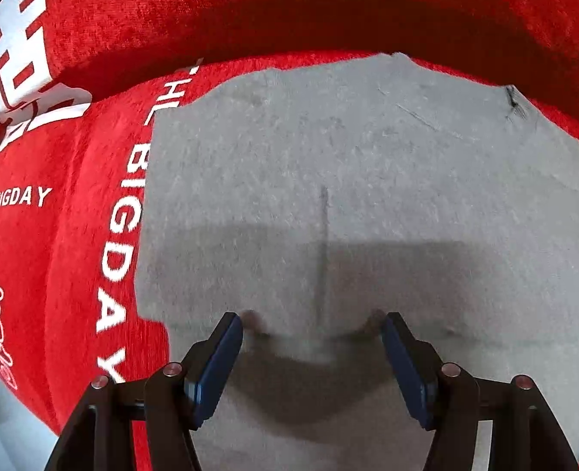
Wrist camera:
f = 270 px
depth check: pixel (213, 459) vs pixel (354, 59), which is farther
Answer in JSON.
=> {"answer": "pixel (354, 59)"}
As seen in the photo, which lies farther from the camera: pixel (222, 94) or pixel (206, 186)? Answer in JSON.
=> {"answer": "pixel (222, 94)"}
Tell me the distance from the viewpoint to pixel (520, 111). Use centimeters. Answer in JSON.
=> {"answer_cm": 15.9}
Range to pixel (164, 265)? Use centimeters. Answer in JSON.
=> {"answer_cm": 15.0}
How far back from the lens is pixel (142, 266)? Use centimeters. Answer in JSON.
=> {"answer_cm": 15.3}
